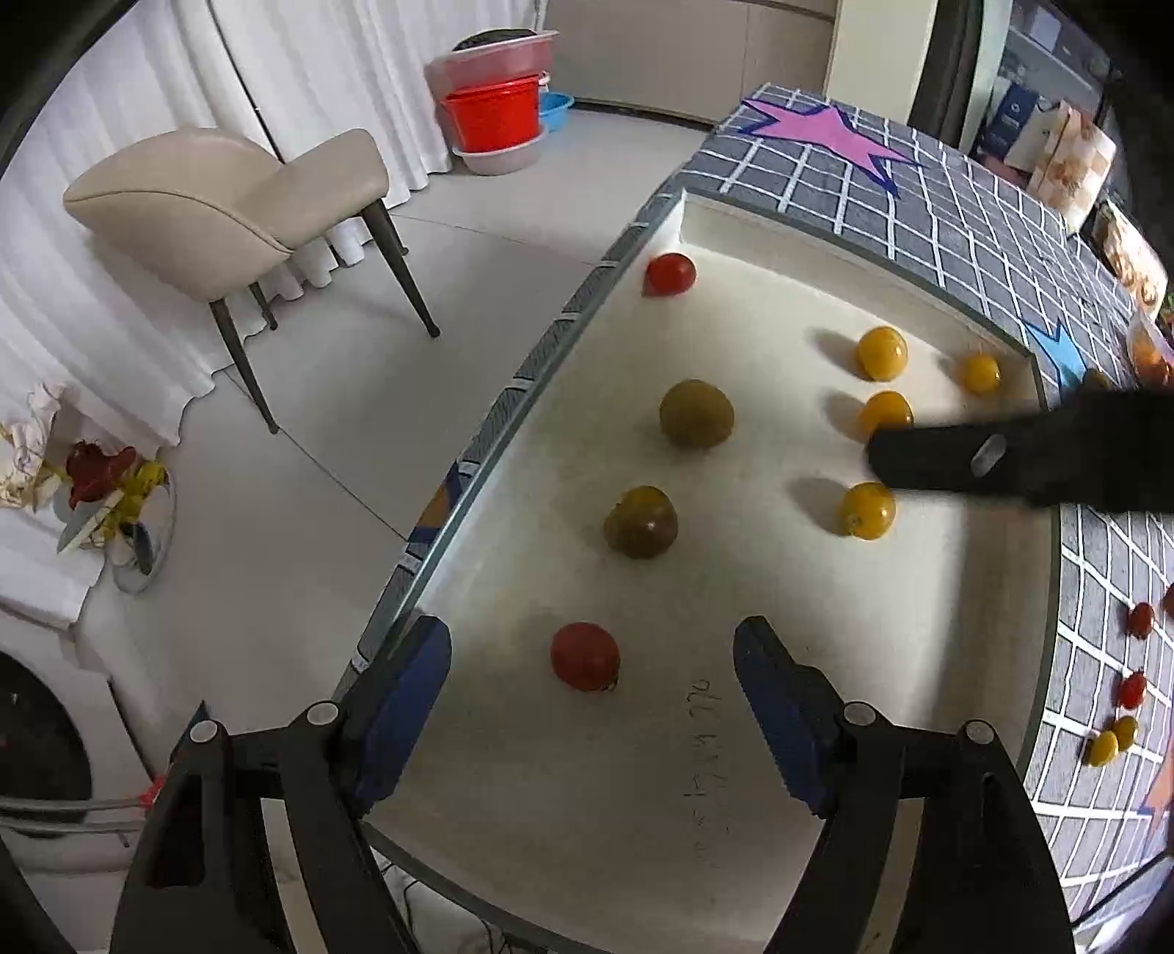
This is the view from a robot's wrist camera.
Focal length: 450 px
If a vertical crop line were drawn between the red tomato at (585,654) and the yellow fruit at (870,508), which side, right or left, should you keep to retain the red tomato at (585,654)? left
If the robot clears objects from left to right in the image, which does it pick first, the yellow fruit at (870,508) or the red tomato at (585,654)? the red tomato
